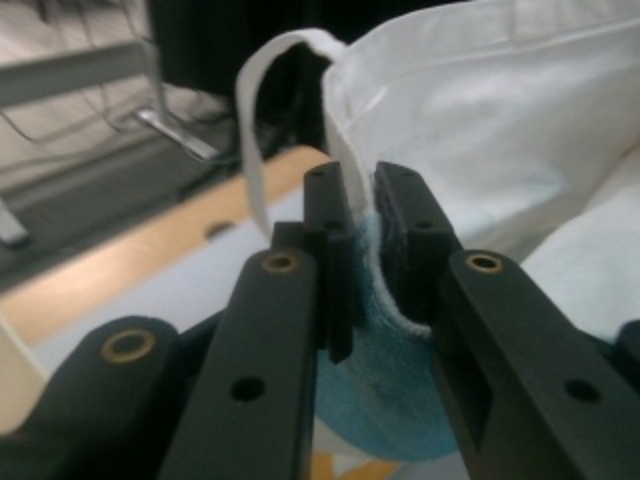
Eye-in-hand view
proximity winner pixel 463,345 vs pixel 57,321: pixel 463,345
proximity winner pixel 567,399 vs pixel 441,363: pixel 567,399
proximity winner pixel 283,123 vs pixel 41,201: pixel 41,201
depth at pixel 1,213 (inches): 55.3
direct distance pixel 283,123–pixel 1,213 (inches): 40.5
